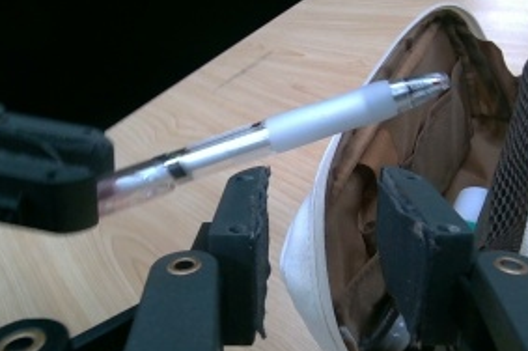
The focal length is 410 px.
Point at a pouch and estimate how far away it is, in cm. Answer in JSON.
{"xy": [519, 135], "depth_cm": 17.8}
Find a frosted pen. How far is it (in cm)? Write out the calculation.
Location: (383, 98)
Endpoints: (265, 120), (276, 152)
Span in pixels = sqrt((276 - 265)**2 + (152 - 120)**2) = 34 px
Real span ~ 1.0 cm
Distance from the camera = focal length * real span / span in pixels = 410 * 1.0 / 34 = 12.1 cm
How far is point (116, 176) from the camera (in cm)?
13.5
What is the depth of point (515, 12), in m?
0.40
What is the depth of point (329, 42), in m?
0.47
